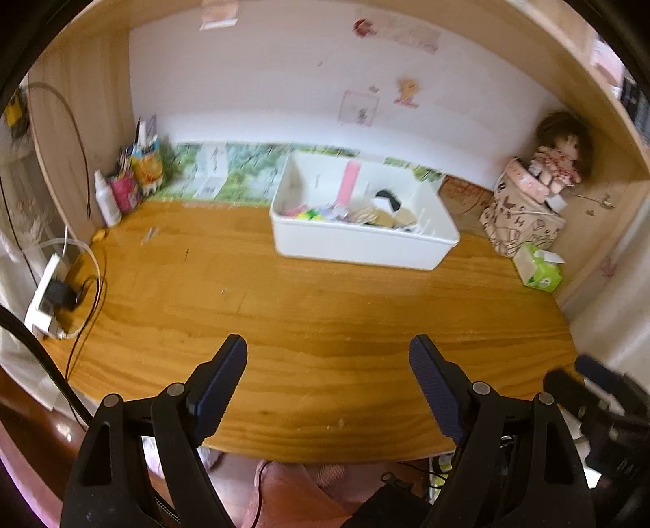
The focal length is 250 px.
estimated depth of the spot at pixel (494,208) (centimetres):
51.9
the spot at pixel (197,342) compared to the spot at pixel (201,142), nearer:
spot at pixel (197,342)
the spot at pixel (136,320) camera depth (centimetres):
29.2
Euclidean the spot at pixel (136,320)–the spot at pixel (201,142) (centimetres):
41.9
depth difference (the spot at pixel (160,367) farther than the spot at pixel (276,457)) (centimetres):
4.0
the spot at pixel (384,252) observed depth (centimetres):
39.6
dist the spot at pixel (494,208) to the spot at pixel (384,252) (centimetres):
38.3
